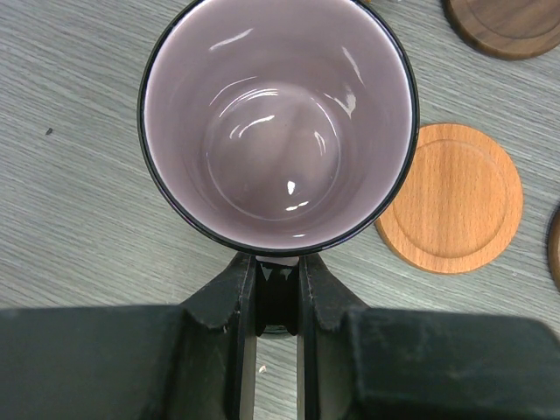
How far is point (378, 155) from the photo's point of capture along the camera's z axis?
0.388ft

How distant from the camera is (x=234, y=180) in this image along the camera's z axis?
5.52 inches

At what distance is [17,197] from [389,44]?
216 millimetres

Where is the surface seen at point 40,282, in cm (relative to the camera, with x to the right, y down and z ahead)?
(-14.0, 4.1, 19.8)

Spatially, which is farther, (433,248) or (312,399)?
(433,248)

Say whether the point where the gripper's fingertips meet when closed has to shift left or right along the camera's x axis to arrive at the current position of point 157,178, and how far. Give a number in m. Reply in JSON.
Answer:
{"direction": "left", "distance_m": 0.033}

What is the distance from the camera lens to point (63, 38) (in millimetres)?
205

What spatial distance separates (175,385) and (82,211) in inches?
7.63

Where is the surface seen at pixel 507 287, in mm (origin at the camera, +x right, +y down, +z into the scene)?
(138, 46, 205)

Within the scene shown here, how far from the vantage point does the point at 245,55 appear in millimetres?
125

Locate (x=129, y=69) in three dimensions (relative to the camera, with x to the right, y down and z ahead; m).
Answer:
(-0.090, -0.085, 0.205)

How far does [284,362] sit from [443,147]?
0.516 ft

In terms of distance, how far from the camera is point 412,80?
106 mm

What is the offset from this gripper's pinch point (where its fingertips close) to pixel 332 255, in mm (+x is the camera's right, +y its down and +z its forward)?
(34, 10, 54)

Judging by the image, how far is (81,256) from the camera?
199 millimetres

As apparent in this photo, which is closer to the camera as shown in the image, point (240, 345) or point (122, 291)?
point (240, 345)

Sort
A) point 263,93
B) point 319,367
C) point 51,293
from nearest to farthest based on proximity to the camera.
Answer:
1. point 319,367
2. point 263,93
3. point 51,293

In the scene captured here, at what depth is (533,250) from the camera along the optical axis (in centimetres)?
20.7

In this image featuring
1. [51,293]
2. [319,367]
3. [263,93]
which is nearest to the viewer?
[319,367]

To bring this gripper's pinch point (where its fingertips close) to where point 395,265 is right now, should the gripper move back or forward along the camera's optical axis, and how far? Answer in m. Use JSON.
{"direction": "forward", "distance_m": 0.055}

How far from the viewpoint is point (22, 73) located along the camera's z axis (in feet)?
0.667

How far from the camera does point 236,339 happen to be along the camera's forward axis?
0.064 meters

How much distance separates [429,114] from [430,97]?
0.010 m

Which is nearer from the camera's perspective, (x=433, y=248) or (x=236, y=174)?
(x=236, y=174)

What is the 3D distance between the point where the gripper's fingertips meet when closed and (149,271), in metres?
0.092

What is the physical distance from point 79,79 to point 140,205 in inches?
3.34

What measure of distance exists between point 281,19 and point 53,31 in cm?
17.0
